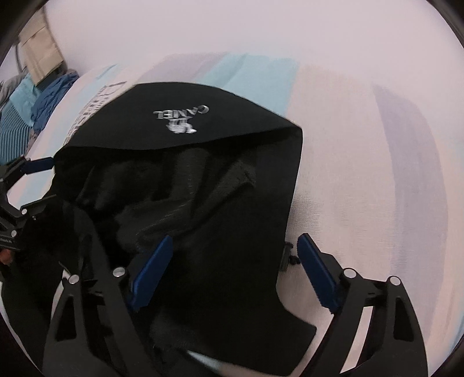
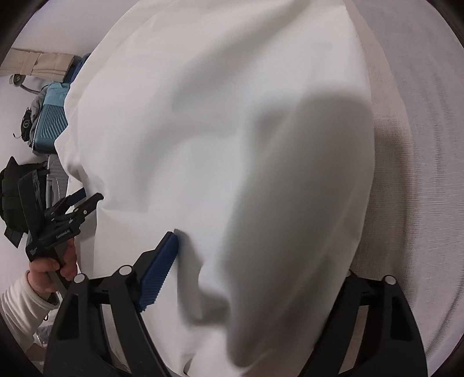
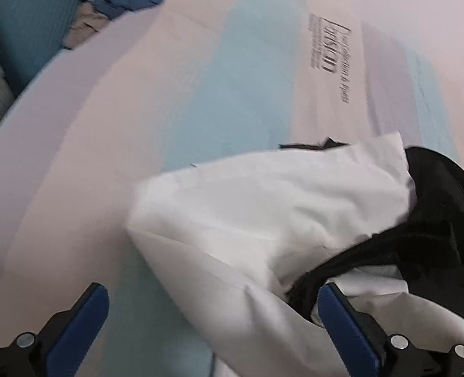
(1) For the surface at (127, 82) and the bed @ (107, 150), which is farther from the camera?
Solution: The surface at (127, 82)
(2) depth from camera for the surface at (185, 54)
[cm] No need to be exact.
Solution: 39 cm
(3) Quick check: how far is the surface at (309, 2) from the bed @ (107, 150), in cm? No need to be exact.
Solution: 58 cm
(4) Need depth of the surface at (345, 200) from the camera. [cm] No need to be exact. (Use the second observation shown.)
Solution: 7 cm
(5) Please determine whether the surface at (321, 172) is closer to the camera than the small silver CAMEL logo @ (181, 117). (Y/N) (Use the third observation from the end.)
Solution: N
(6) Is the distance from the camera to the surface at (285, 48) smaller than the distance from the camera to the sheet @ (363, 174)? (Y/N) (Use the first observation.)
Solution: N
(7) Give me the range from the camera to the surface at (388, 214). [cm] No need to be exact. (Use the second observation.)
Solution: 7 cm
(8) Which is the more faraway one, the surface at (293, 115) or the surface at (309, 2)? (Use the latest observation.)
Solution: The surface at (309, 2)
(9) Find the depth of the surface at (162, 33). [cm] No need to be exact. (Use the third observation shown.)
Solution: 41 cm
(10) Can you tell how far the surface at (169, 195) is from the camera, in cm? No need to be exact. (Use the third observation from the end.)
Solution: 14 cm
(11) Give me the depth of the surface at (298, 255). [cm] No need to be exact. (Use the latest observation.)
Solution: 24 cm
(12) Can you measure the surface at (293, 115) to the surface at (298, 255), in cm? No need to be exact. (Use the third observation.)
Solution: 22 cm
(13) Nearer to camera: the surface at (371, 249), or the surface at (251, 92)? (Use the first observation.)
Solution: The surface at (371, 249)
